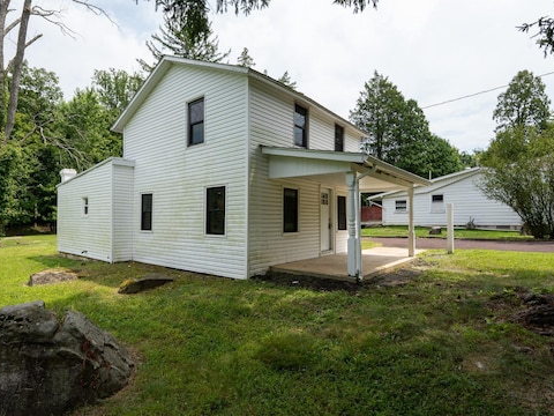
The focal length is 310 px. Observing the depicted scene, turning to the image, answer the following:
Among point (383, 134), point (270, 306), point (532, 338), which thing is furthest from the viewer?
point (383, 134)

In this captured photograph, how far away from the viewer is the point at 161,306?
17.6 feet

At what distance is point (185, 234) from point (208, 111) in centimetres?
340

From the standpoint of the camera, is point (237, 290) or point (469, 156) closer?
point (237, 290)

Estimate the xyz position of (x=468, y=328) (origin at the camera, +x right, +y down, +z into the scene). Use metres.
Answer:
(2.42, 1.54, 4.27)

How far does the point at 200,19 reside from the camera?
5.12 metres

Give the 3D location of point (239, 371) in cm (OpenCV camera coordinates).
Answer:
(-40, 170, 325)

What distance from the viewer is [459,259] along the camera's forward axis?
9.88m

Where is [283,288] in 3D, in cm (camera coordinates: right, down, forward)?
(11, 166, 653)

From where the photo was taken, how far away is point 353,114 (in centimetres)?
3726

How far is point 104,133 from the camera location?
86.6 ft

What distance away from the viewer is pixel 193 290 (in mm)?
6335

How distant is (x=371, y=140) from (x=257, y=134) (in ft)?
105

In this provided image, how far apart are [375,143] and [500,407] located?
36340 mm

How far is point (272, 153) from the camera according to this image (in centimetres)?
749

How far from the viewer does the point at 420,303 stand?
5.48 m

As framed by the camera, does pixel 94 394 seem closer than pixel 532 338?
Yes

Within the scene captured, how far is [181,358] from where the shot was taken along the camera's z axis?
3.53 m

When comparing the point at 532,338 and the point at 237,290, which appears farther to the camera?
the point at 237,290

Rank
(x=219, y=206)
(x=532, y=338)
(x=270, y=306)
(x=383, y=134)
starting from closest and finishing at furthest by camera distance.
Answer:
1. (x=532, y=338)
2. (x=270, y=306)
3. (x=219, y=206)
4. (x=383, y=134)

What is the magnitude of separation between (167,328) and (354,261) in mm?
4096

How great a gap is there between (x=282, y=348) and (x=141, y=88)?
9176 mm

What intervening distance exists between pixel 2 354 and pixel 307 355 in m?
2.92
